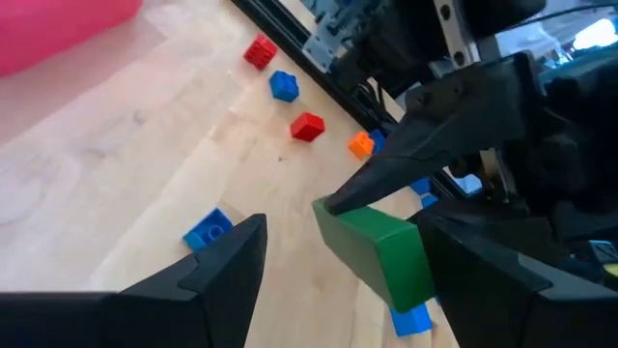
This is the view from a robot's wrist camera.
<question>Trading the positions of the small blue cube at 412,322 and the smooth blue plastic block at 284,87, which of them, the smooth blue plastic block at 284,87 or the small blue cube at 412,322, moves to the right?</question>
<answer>the smooth blue plastic block</answer>
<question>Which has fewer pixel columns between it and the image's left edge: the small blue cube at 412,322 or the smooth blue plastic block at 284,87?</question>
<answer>the smooth blue plastic block</answer>
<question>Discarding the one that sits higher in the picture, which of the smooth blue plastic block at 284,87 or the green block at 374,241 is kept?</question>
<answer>the green block</answer>
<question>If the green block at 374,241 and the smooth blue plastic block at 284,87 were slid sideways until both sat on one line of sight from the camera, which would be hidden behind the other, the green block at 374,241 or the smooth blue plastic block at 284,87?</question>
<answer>the smooth blue plastic block</answer>
